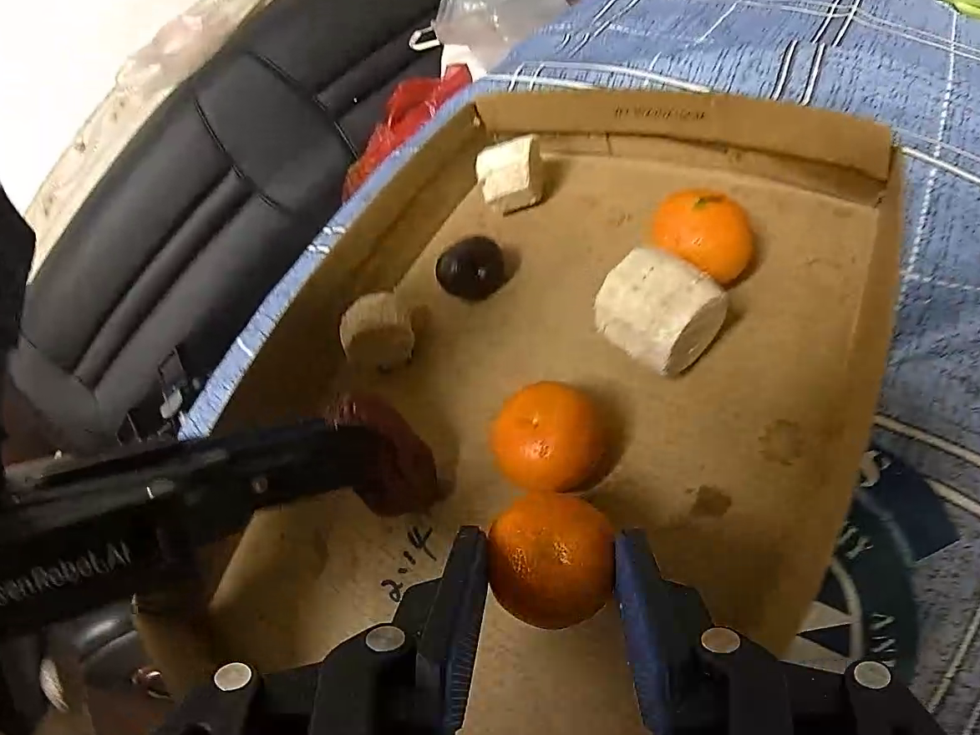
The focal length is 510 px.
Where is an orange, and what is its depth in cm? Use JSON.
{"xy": [550, 545], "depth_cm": 11.5}
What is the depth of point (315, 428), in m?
0.134
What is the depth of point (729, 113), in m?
0.169
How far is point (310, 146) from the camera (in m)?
0.816
